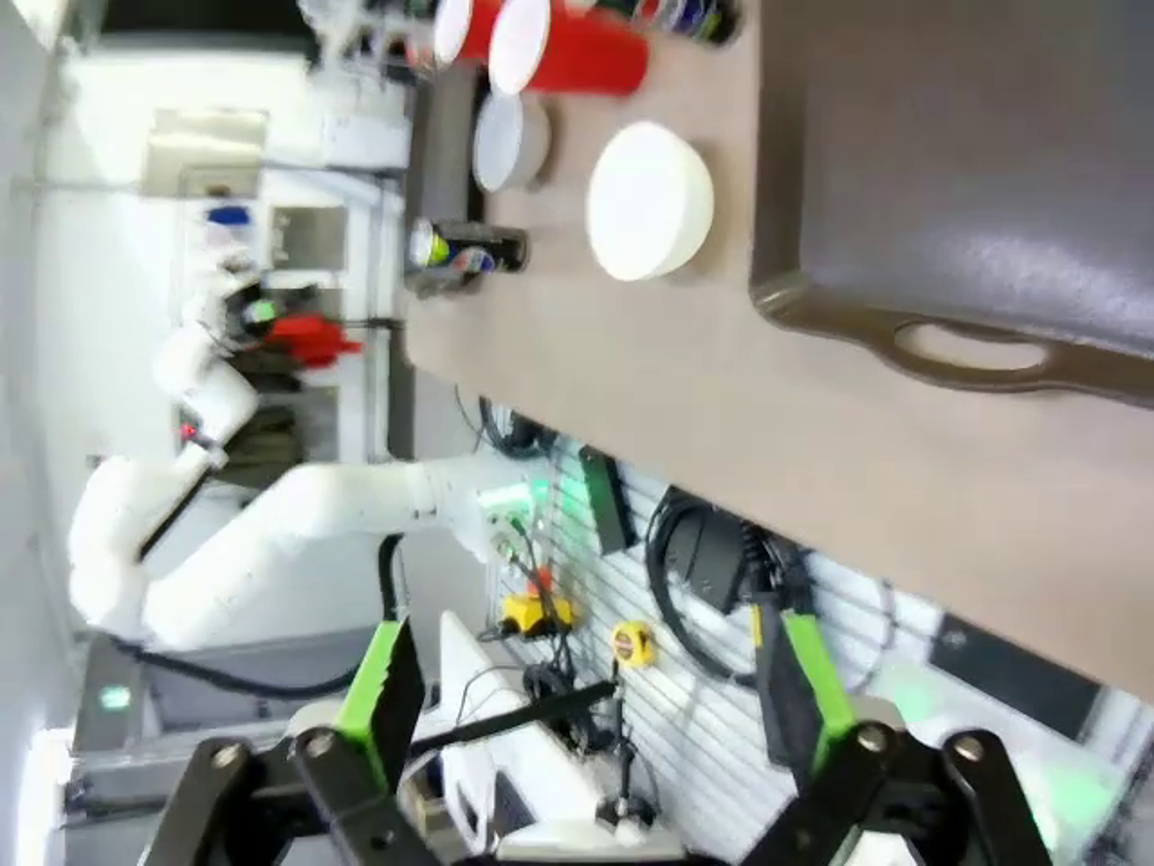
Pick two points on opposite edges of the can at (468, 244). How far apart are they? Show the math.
True span ≈ 5.3 cm
Edge pixels: (467, 273), (470, 222)
Span in pixels = √((470 - 467)² + (273 - 222)²) = 51 px
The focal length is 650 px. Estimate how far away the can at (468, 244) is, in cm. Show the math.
Distance from the camera = focal length · true span / span in pixels = 650 · 5.3 / 51 = 67.5 cm
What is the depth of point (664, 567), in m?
0.741
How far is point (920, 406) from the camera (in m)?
0.318
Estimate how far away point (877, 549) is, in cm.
34.9
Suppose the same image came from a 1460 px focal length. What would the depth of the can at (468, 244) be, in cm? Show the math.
Distance from the camera = focal length · true span / span in pixels = 1460 · 5.3 / 51 = 151.7 cm
